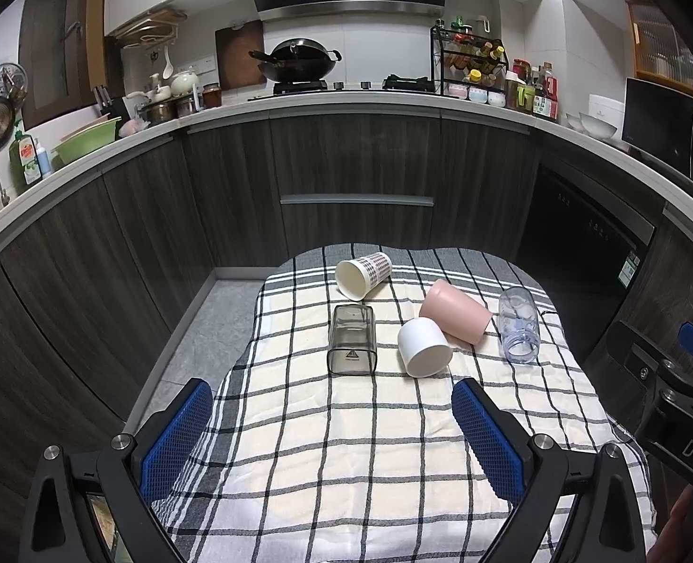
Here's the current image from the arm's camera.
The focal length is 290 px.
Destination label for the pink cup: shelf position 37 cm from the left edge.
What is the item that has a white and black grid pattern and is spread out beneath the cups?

It is a piece of checked cloth.

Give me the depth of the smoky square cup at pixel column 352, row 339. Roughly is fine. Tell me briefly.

Looks like 0.45 meters.

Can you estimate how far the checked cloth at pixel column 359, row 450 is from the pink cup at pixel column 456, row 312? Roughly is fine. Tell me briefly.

0.24 meters

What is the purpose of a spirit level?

A spirit level is used to check whether a surface is horizontal or vertical.

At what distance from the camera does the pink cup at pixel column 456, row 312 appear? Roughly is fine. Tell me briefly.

The pink cup at pixel column 456, row 312 sits about 0.42 meters away.

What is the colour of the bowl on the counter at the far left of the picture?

Light green

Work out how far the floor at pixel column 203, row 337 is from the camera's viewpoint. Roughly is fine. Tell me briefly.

Approximately 1.10 meters.

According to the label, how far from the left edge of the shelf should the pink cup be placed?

The pink cup should be placed 37 cm from the left edge.

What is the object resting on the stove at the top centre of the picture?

A black wok

